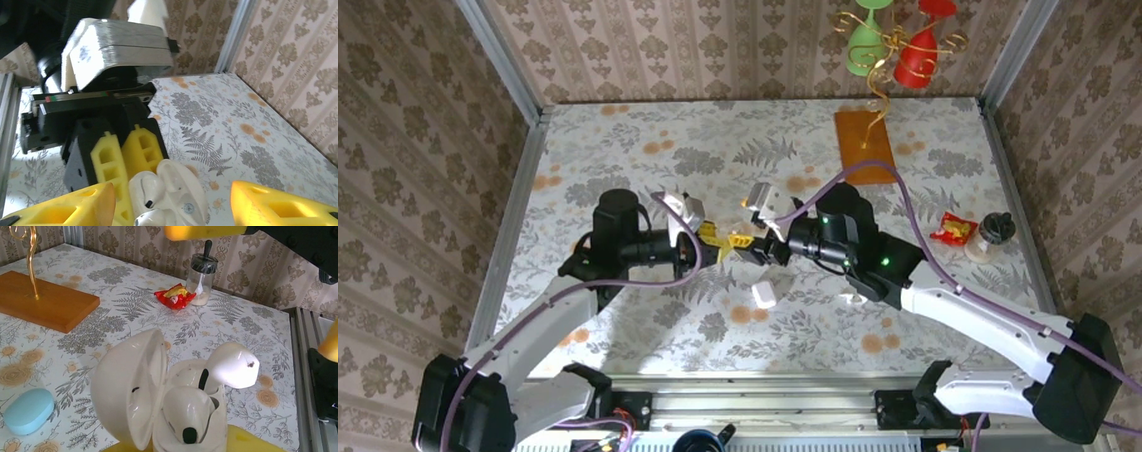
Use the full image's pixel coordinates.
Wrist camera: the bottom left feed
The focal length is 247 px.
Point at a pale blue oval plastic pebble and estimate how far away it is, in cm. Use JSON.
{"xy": [29, 410], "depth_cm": 29.5}
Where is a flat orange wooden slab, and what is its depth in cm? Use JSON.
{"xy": [39, 302], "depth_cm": 47.3}
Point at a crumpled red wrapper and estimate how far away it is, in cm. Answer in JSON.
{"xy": [176, 296], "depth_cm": 55.7}
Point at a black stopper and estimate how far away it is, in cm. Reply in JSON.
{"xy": [204, 263], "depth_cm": 55.1}
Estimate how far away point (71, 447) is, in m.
0.30
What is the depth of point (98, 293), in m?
0.57
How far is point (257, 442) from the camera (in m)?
0.07
